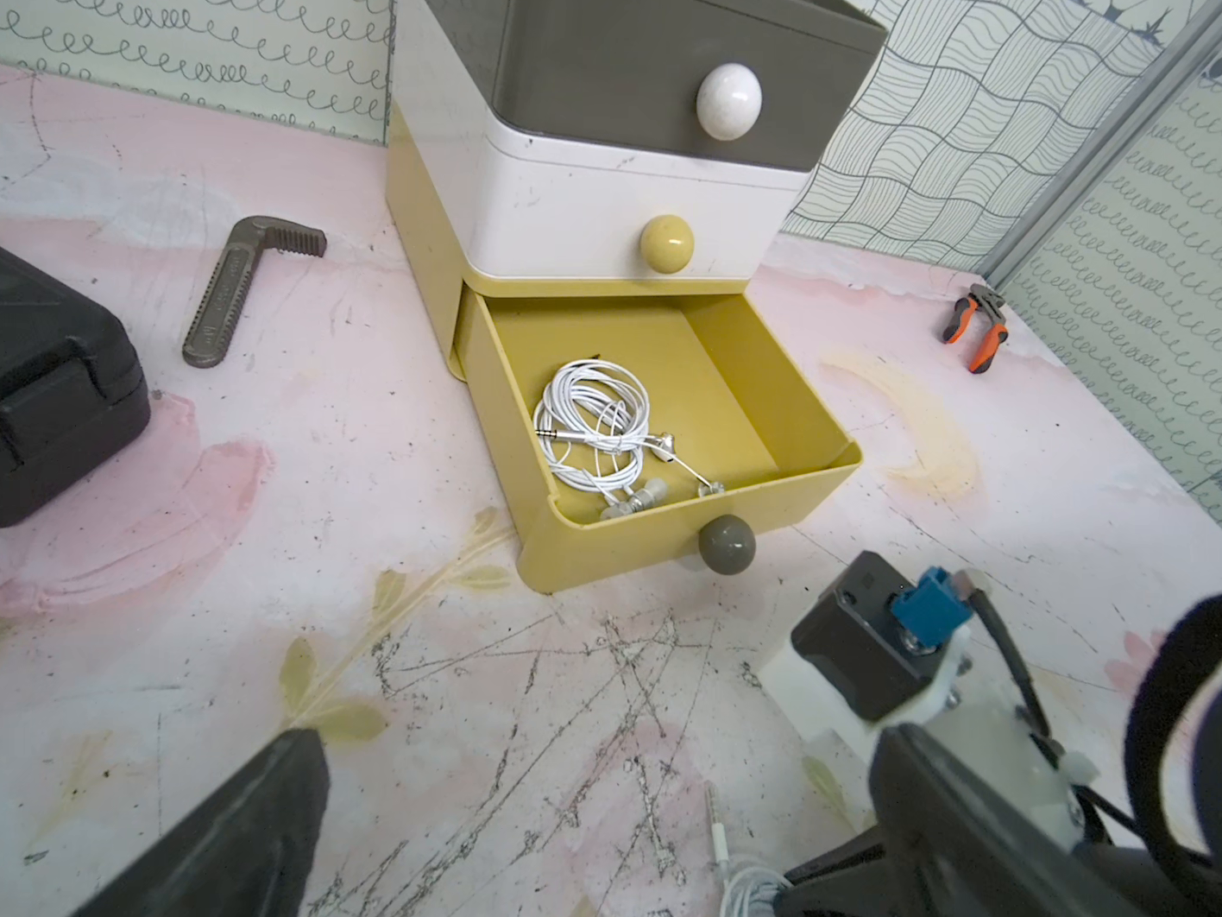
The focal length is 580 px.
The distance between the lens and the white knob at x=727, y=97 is 0.253 m.
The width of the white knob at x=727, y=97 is 0.028 m.
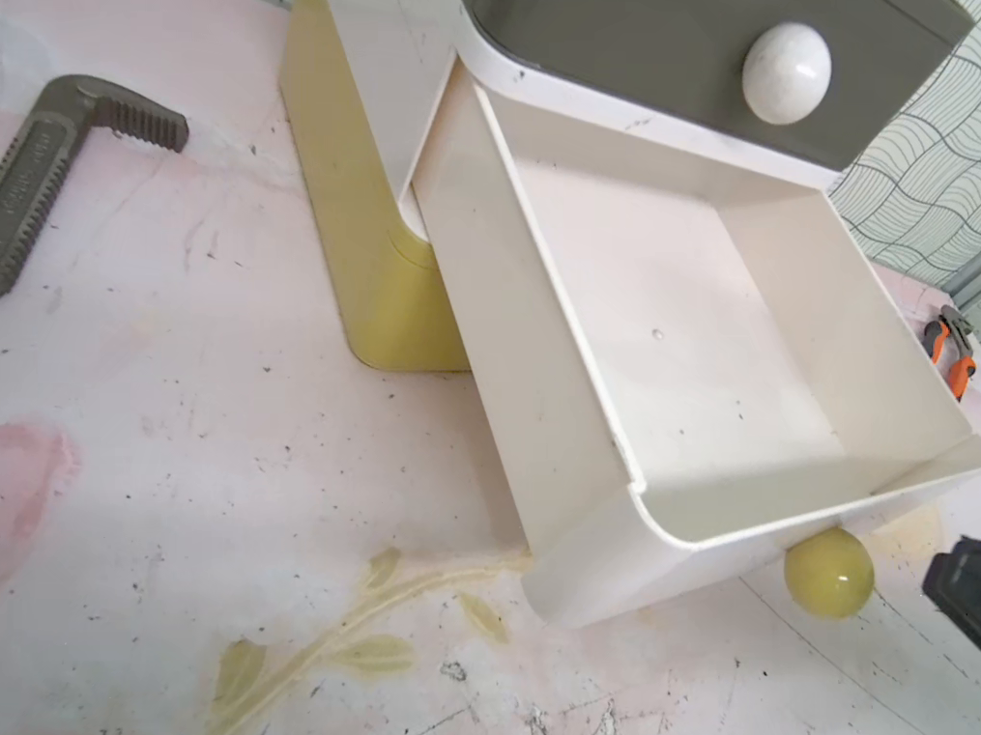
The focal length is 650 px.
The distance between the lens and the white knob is 0.211 m.
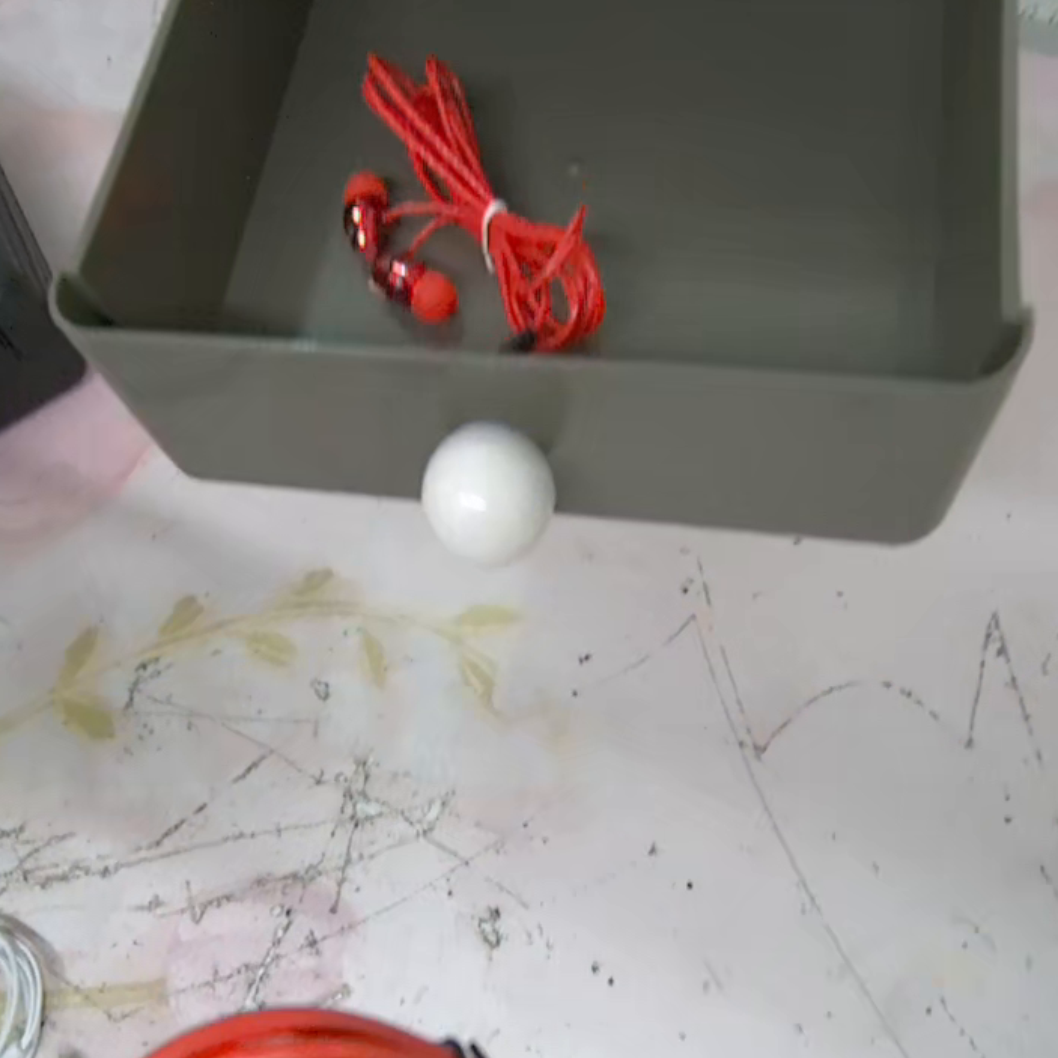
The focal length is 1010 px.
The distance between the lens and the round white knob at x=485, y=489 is 0.211 m.
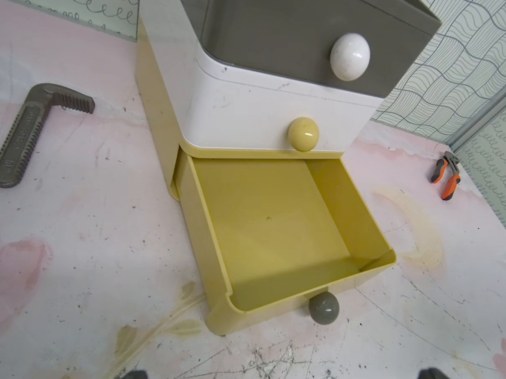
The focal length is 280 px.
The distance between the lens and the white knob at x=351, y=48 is 0.199 m.
